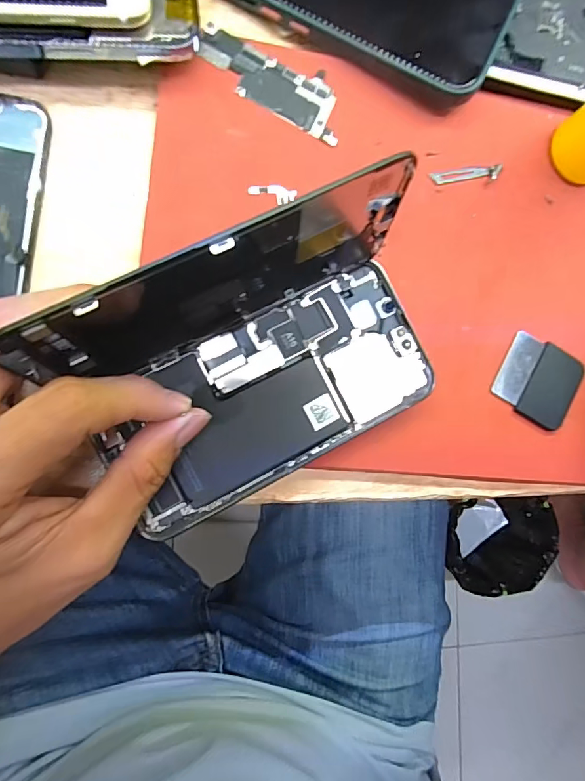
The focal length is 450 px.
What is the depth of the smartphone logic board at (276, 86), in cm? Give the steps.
Endpoints: (199, 38), (331, 112)
Physical span ≈ 7.0 cm
Apparent span = √((331 - 199)² + (112 - 38)²) = 151 px
Distance from the camera = focal length × physical span / apparent span = 450 × 7.0 / 151 = 20.9 cm
